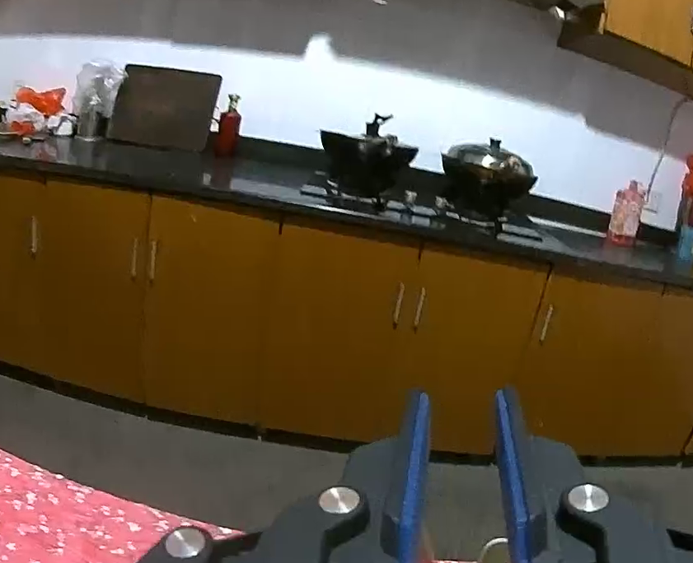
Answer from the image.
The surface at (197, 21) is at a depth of 1.70 m.
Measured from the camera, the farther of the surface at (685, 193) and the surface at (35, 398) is the surface at (685, 193).
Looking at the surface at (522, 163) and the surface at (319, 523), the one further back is the surface at (522, 163).
